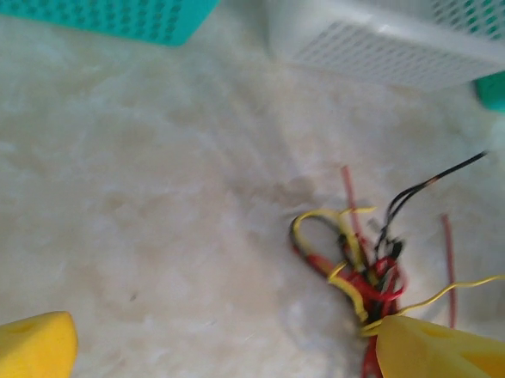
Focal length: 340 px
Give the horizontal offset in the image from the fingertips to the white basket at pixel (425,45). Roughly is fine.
right: 13 centimetres
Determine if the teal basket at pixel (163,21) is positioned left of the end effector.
yes
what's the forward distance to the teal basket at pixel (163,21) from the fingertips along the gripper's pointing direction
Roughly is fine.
about 20 centimetres
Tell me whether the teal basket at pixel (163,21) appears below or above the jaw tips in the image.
above
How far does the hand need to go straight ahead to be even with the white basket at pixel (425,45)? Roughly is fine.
about 18 centimetres
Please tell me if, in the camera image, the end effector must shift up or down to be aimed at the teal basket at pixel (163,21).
up
